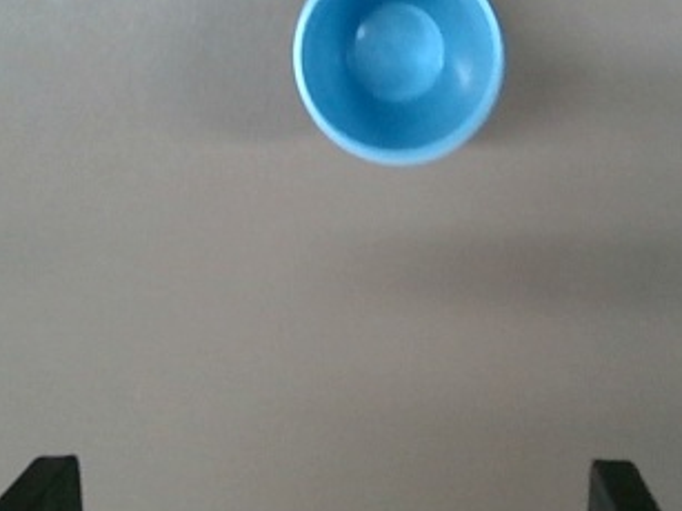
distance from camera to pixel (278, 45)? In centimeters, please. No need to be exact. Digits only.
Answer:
41
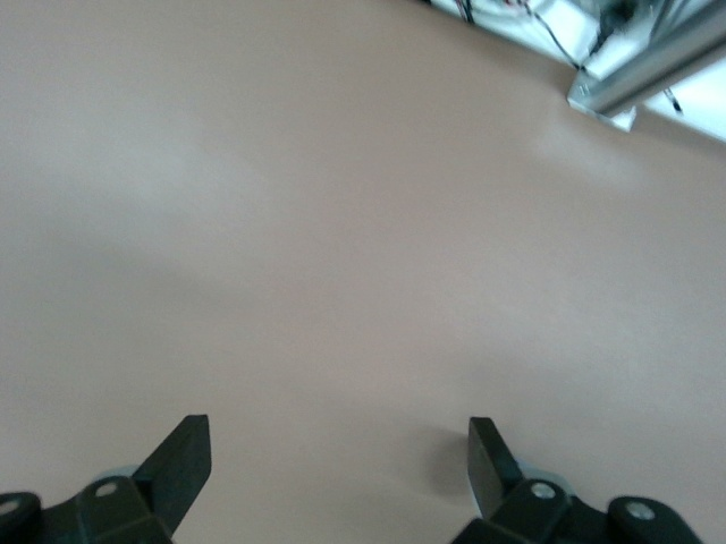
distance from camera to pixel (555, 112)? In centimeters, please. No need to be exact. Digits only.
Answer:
51
